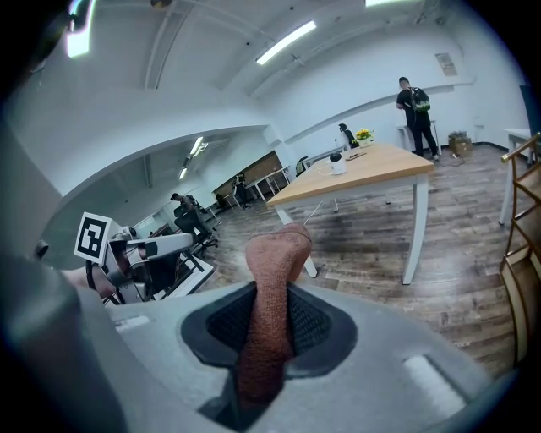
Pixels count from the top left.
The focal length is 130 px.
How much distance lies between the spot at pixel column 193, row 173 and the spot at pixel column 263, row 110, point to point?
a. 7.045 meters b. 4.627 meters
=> b. 4.627 meters
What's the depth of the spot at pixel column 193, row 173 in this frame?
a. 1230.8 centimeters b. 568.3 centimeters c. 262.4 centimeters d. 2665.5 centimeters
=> b. 568.3 centimeters
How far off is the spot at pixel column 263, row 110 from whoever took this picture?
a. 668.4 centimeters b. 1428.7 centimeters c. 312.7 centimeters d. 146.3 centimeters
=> c. 312.7 centimeters
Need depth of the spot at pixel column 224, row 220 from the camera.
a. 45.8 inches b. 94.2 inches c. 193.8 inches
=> c. 193.8 inches
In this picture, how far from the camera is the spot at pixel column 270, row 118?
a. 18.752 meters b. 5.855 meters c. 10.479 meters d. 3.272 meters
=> d. 3.272 meters
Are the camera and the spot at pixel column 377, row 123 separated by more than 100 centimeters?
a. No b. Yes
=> b. Yes
